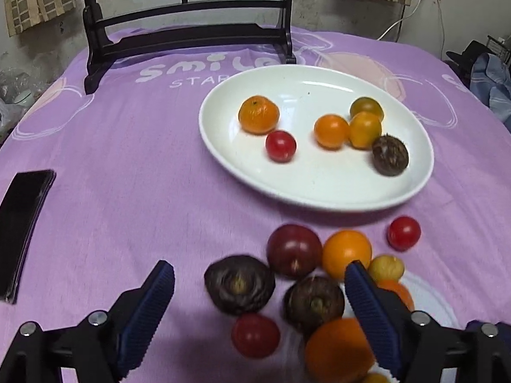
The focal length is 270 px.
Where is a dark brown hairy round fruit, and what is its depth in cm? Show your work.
Location: (239, 283)
Edge pixels: (207, 291), (274, 277)
Size in pixels = sqrt((274 - 207)**2 + (291 - 277)**2) = 68 px
Physical size ~ 4.5 cm
Depth = focal length * physical size / size in pixels = 270 * 4.5 / 68 = 17.9 cm
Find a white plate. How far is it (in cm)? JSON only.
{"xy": [343, 180], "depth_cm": 24.4}
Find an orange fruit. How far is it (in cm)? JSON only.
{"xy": [347, 246], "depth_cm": 17.2}
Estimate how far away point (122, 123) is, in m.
0.292
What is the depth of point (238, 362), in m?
0.150
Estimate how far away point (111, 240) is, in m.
0.199
